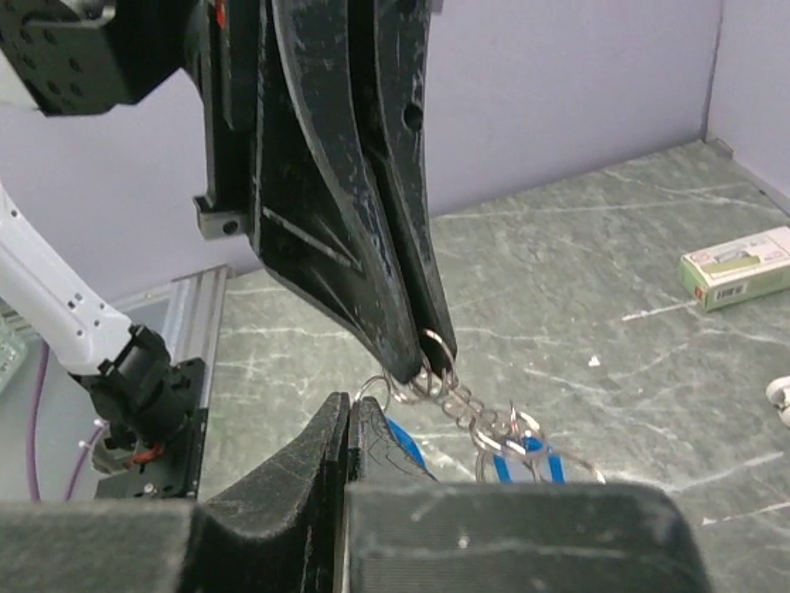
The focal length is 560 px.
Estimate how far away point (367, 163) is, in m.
0.170
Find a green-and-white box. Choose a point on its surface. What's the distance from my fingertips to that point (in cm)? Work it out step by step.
Where the fingertips would meet: pixel (364, 398), depth ≈ 14.9 cm
Green-and-white box: pixel (772, 261), depth ≈ 54.4 cm
Forward = object depth − fingertip depth = 54.4 − 14.9 = 39.5 cm
Right of the fingertips ≈ 39.5 cm
Down from the fingertips ≈ -9.1 cm
Distance = √(forward² + right² + down²) = √(39.5² + 39.5² + (-9.1)²) = 56.6 cm
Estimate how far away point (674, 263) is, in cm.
62.3
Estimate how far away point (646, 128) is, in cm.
77.3
